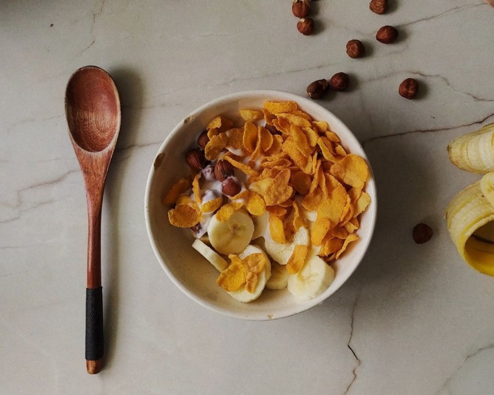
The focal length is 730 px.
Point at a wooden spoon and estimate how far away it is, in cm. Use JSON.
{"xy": [94, 164], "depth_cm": 50.1}
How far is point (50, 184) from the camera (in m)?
0.52
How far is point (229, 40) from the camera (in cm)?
50.5
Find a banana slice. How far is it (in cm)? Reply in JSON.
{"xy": [261, 277], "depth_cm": 45.6}
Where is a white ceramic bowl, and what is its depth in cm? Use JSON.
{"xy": [182, 240], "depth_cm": 47.9}
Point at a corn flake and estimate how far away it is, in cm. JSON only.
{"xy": [274, 188], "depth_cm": 44.5}
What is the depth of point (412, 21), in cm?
49.4
